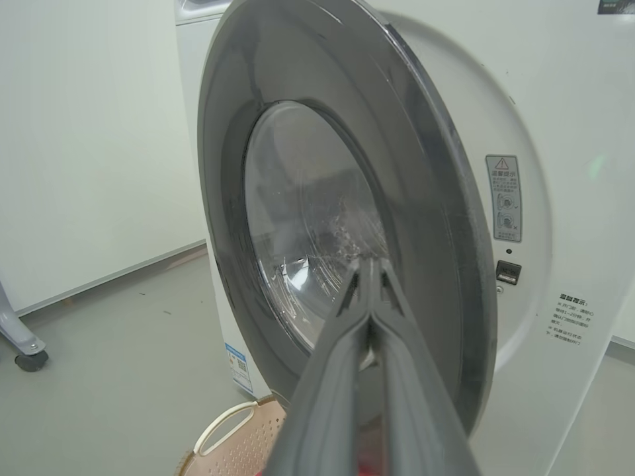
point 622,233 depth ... 19.1 cm
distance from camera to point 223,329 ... 62.7 cm
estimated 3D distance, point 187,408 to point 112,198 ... 59.2 cm
